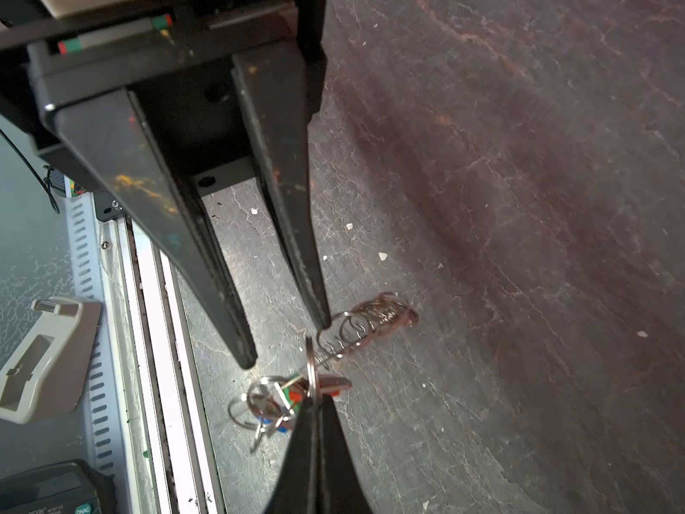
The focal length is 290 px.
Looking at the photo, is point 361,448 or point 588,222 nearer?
point 361,448

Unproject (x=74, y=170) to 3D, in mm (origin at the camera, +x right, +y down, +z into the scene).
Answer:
(-98, -30, 95)

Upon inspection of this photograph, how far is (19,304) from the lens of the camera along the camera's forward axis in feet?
1.062

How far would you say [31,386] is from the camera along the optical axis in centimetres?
25.6

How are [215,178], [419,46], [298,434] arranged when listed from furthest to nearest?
1. [419,46]
2. [215,178]
3. [298,434]

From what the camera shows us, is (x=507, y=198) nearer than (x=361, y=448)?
No

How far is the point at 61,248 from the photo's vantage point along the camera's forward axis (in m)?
0.337

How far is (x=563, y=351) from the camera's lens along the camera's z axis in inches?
11.74

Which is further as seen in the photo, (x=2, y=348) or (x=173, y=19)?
(x=2, y=348)

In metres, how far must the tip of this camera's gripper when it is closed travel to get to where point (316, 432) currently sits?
0.019

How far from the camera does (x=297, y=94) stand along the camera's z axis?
85 mm

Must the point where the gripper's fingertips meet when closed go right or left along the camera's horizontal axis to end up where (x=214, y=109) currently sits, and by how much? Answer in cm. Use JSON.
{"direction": "left", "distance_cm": 3.2}

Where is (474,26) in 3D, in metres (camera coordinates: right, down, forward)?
(0.162, -0.269, 0.373)

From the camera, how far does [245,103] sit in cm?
8.1

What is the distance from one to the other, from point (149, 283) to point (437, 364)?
33.4cm

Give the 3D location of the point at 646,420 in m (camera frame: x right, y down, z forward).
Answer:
(0.261, 0.132, 0.286)

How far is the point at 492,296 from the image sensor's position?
310 millimetres

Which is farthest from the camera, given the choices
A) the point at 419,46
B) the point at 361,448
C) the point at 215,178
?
the point at 419,46

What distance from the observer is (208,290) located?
0.080 metres

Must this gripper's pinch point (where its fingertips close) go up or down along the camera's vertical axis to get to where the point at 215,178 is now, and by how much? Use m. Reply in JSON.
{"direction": "up", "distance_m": 0.081}

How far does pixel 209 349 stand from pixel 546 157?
417 mm

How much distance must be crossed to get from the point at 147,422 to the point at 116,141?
0.334m

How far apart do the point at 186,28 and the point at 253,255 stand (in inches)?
10.37

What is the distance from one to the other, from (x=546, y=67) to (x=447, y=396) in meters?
0.363

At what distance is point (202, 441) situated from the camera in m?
0.291

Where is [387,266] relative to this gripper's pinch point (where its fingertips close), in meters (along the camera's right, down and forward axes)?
(0.058, -0.039, 0.225)

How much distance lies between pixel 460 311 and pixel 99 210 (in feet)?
1.454
